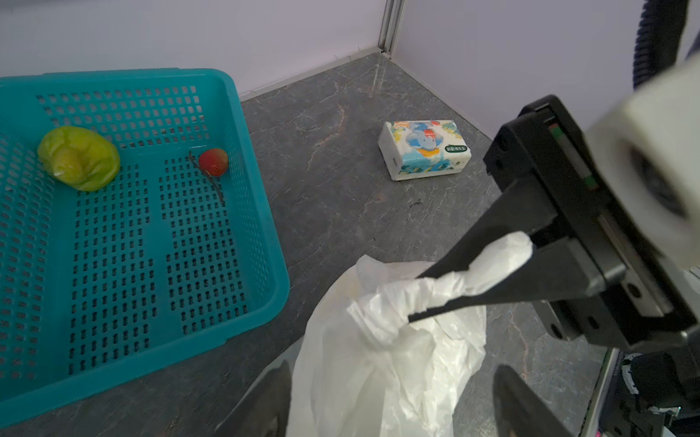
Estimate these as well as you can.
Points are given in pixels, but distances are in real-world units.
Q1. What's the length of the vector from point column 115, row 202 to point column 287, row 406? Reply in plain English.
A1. The 3D distance between point column 115, row 202 and point column 287, row 406 comes to 453 millimetres.

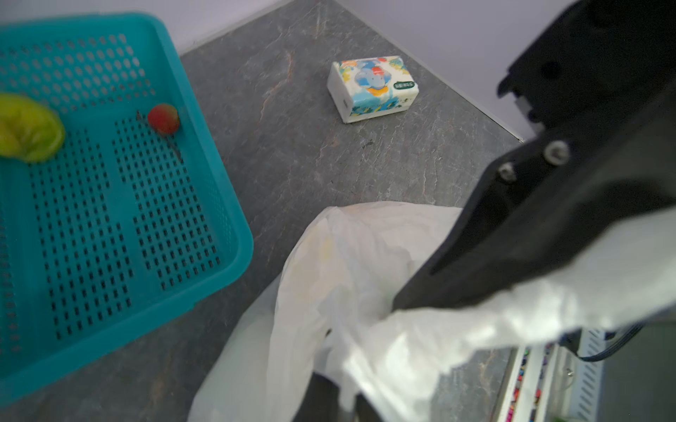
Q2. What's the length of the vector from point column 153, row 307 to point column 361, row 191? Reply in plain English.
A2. The 3D distance between point column 153, row 307 and point column 361, row 191 comes to 290 millimetres.

